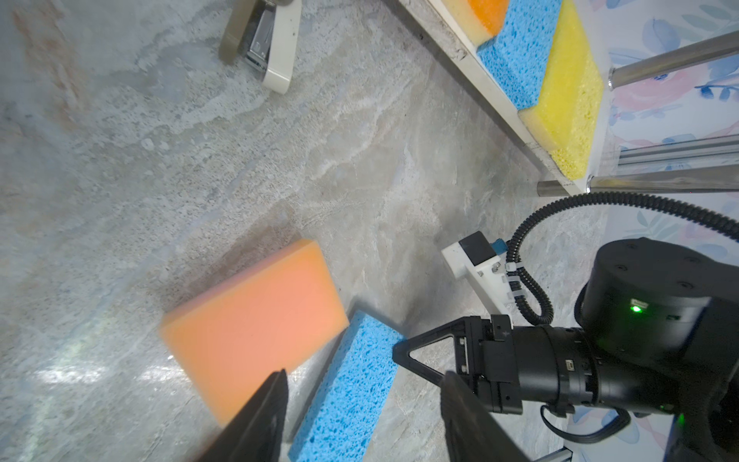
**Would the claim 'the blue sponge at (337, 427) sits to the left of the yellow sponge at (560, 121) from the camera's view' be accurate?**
yes

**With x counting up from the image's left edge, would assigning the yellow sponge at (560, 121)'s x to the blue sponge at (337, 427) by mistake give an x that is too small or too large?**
too large

